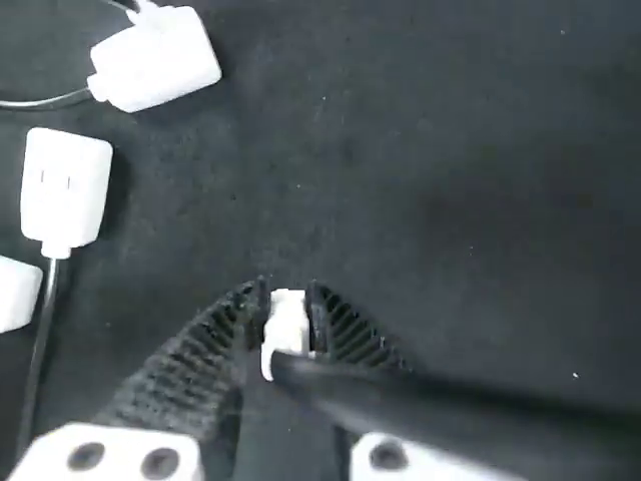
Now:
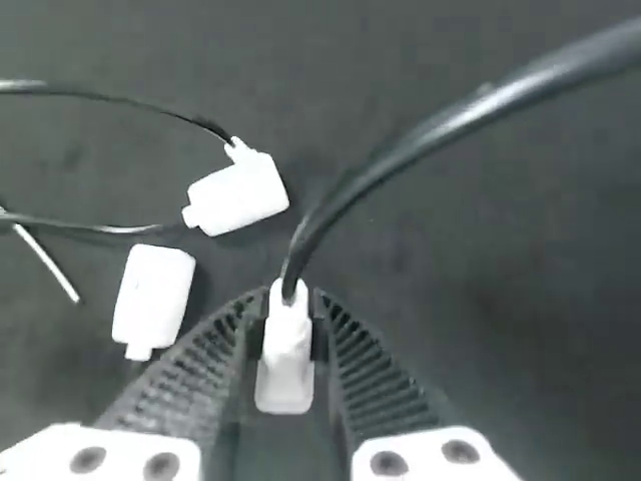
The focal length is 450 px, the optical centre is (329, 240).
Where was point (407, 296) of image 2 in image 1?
[353, 191]
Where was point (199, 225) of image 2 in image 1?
[109, 100]
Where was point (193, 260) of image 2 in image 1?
[110, 146]
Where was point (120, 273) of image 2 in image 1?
[23, 154]
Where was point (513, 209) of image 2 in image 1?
[476, 95]
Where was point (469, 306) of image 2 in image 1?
[416, 203]
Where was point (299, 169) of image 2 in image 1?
[232, 28]
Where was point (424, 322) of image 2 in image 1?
[369, 219]
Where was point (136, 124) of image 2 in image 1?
out of view
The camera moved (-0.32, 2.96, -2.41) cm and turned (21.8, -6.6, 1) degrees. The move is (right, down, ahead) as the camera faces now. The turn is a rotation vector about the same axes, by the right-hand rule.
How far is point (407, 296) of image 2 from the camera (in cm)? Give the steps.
Same point in image 1: (353, 191)
Lens distortion: small
Corrected for the turn = (353, 191) rotated by (-21.8, 6.6, -1) degrees = (408, 365)
Parallax in y = 365 - 296 = 69 px
Pixels from centre = 365 - 240 = 125 px
Depth = (focal length * move down - pixels from centre * move ahead) / parallax = (450 * 2.96 - 125 * (-2.41)) / 69 = (1332 - (-301.25)) / 69 = 1633.25 / 69 = 23.7 cm
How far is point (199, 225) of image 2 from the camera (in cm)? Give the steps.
Same point in image 1: (109, 100)
Lens distortion: small
Corrected for the turn = (109, 100) rotated by (-21.8, 6.6, -1) degrees = (177, 281)
Parallax in y = 281 - 225 = 56 px
Pixels from centre = 281 - 240 = 41 px
Depth = (focal length * move down - pixels from centre * move ahead) / parallax = (450 * 2.96 - 41 * (-2.41)) / 56 = (1332 - (-98.81)) / 56 = 1430.81 / 56 = 25.6 cm
